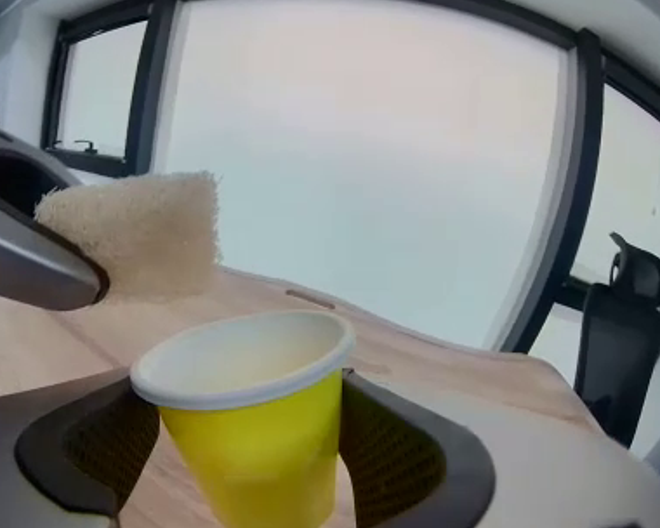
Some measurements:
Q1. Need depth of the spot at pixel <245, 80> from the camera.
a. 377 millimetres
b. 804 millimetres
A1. b. 804 millimetres

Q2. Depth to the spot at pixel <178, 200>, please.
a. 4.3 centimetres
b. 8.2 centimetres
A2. b. 8.2 centimetres

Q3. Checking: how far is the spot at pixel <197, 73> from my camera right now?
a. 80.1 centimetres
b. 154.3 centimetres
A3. a. 80.1 centimetres

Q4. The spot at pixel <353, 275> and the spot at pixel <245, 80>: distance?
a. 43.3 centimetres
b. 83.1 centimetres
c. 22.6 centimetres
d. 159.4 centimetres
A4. b. 83.1 centimetres

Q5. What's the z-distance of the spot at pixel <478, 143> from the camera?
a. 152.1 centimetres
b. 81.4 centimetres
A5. b. 81.4 centimetres

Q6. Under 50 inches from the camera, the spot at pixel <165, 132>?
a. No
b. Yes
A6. b. Yes

